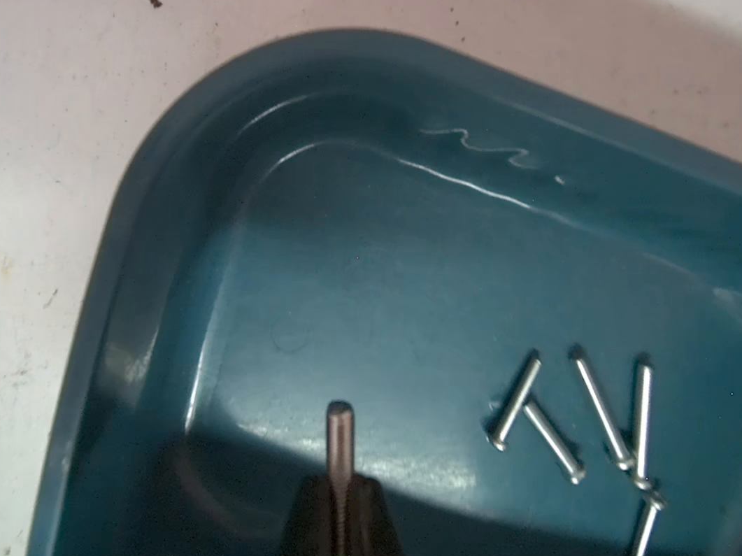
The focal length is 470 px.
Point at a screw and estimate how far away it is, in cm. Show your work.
Position in the image: (520, 393)
Opposite edges: (493, 446), (535, 352)
Span in the image = sqrt((535 - 493)^2 + (446 - 352)^2) = 103 px
Actual span ≈ 3.5 cm
Depth = focal length * actual span / span in the image = 470 * 3.5 / 103 = 16.0 cm
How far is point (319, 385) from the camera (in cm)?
16.4
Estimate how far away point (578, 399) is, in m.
0.170
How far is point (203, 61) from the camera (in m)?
0.146
